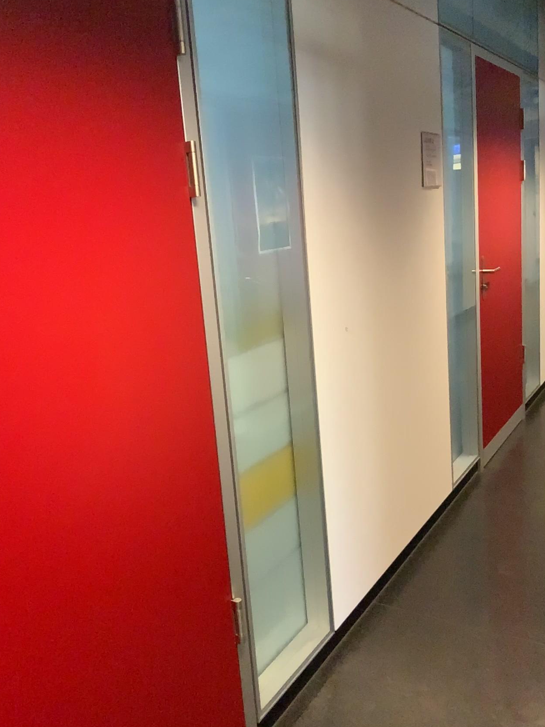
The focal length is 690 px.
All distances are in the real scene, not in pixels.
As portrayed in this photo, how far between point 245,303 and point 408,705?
4.17 ft

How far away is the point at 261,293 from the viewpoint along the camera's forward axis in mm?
2101

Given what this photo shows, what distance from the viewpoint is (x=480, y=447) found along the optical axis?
3.95 meters

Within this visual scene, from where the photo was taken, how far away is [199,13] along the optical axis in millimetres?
1688

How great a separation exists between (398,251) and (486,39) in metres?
1.67

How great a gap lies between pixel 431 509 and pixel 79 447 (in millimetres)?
2142

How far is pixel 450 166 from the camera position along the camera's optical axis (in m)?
3.19

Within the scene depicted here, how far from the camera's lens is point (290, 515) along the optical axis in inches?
86.9

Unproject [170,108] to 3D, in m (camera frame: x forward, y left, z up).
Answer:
(1.50, 0.22, 0.56)

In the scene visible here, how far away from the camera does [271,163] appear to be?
81.0 inches

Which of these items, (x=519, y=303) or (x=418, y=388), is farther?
(x=519, y=303)

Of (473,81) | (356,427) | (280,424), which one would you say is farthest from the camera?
(473,81)

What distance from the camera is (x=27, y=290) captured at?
1207 millimetres

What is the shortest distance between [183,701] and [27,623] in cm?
58

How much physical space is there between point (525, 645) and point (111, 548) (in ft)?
5.05

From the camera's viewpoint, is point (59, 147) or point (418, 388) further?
point (418, 388)

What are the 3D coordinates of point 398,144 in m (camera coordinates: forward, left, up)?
(2.62, -0.48, 0.83)

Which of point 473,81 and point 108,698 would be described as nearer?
point 108,698

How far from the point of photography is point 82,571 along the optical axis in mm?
1345

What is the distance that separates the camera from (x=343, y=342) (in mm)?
2269

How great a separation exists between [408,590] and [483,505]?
858mm

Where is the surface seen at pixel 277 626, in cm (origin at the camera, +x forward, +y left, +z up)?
(220, -2, -83)

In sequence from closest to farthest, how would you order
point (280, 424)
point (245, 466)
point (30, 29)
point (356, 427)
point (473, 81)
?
point (30, 29)
point (245, 466)
point (280, 424)
point (356, 427)
point (473, 81)
